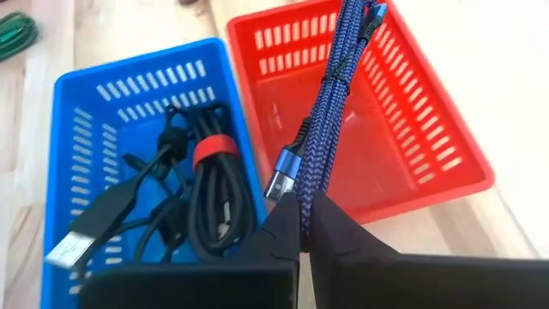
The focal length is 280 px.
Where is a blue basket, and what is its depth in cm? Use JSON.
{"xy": [113, 95], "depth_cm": 19.9}
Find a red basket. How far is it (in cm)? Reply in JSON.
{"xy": [413, 164], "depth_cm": 19.3}
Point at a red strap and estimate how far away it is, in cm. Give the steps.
Pixel: (218, 142)
Edge pixels: (194, 154), (234, 142)
Apparent size = sqrt((234 - 194)^2 + (154 - 142)^2) = 42 px
Physical size ≈ 2.5 cm
Distance = focal length * physical size / apparent size = 280 * 2.5 / 42 = 16.7 cm
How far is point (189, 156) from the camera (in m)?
0.187
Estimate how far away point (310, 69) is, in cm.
23.5
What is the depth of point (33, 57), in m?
0.265
